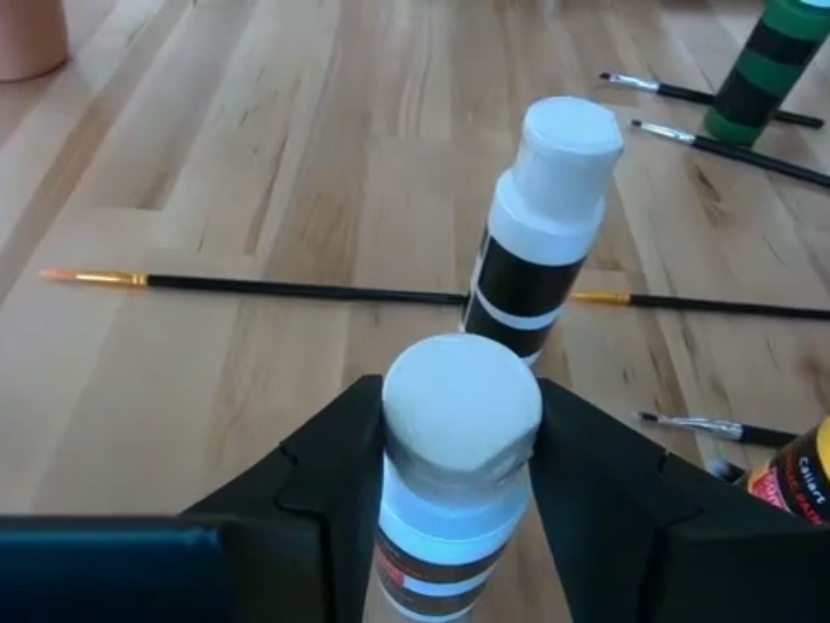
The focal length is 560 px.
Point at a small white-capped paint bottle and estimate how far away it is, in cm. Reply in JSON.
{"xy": [550, 189], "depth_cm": 15.1}
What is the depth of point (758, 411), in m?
0.215
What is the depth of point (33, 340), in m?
0.206
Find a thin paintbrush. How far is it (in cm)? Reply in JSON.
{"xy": [666, 89], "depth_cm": 35.6}
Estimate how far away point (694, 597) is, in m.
0.054
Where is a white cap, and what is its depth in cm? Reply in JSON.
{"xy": [569, 147], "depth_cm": 14.3}
